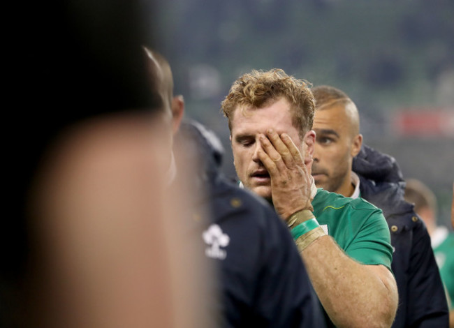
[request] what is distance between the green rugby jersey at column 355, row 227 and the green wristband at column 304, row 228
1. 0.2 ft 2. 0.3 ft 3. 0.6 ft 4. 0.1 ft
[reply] 3
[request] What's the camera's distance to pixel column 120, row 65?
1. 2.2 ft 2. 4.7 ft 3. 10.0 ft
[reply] 2
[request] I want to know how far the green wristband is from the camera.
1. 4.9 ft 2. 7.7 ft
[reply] 2
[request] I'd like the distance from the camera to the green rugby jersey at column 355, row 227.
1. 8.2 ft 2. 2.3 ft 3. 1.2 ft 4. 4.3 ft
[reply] 1
